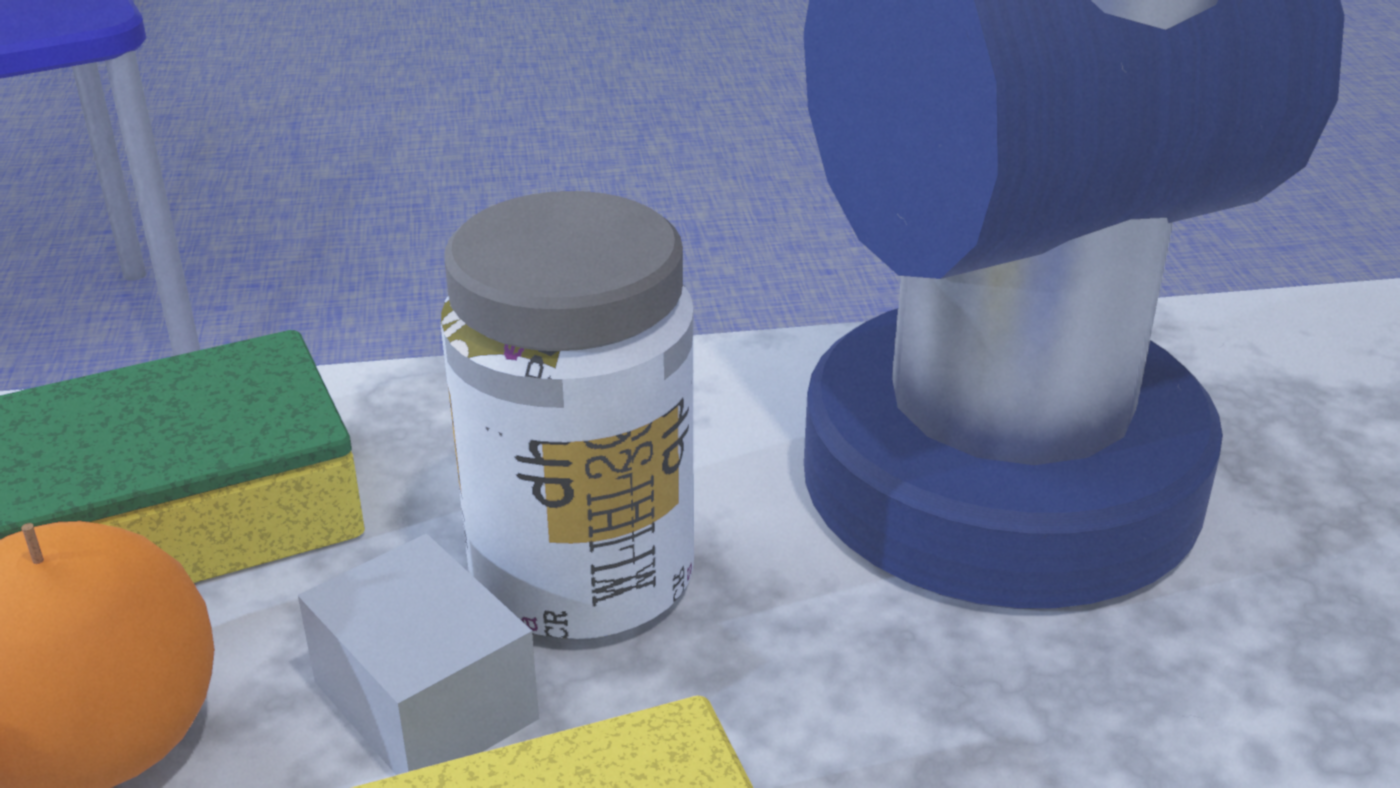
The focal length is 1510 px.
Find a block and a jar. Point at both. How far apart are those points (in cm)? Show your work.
Block: pixel (420, 657), depth ≈ 36.9 cm
Jar: pixel (573, 408), depth ≈ 36.8 cm
Difference across the image ≈ 7.1 cm
Depth difference = 36.9 - 36.8 = 0.1 cm
Total distance = √(difference across the image² + depth difference²) = √(7.1² + 0.1²) = 7.1 cm
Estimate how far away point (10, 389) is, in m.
1.714
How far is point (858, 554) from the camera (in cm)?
44.9
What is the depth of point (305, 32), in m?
2.635
